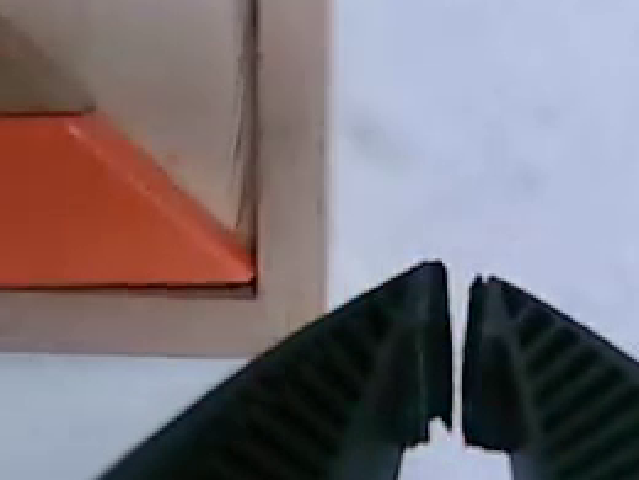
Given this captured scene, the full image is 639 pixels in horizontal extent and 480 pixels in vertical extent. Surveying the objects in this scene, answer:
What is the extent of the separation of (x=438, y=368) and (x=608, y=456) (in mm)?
32

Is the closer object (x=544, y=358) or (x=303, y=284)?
(x=544, y=358)

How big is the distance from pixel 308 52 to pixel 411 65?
15mm

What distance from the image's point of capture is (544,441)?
3.86 inches

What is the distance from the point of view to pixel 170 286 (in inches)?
7.09

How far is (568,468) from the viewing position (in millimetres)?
95

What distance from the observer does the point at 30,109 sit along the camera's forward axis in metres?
0.169

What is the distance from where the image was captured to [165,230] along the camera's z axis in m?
0.173

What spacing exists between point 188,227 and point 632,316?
2.82 inches

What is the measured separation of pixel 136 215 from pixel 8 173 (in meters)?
0.019

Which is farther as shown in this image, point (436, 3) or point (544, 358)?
point (436, 3)

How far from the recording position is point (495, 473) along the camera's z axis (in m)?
0.193

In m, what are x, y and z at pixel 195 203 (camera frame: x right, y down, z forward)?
(-0.019, -0.006, 0.175)

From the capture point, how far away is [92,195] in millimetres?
172

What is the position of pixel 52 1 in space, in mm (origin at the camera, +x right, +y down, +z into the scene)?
(-38, -34, 166)

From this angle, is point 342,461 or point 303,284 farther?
point 303,284

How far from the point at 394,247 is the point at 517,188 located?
2.2 cm

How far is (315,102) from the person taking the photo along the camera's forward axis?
6.65 inches

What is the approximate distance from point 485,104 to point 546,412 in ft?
0.247

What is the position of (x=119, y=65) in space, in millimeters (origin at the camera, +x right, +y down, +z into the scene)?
(-29, -26, 168)

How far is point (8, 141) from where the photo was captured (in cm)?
17.0
